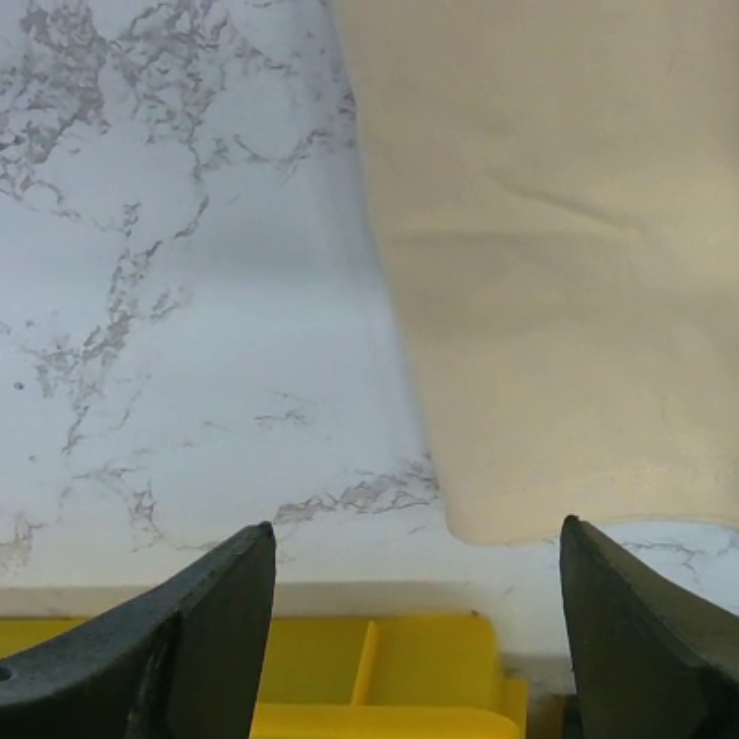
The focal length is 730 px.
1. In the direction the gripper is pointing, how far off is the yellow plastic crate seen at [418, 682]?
30mm
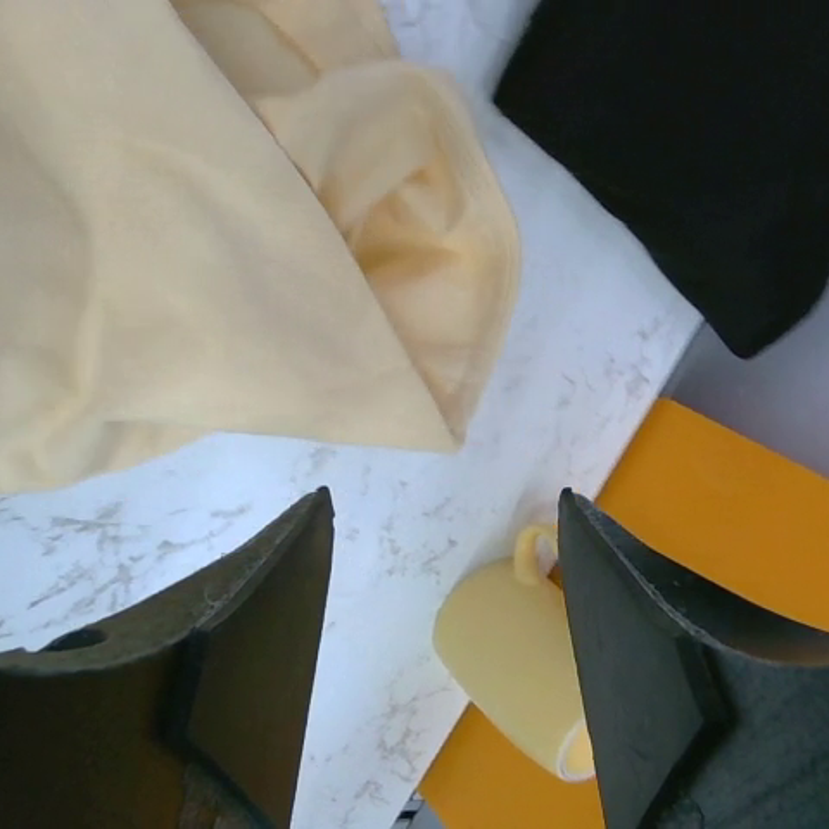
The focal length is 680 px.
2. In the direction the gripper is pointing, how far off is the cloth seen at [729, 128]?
238mm
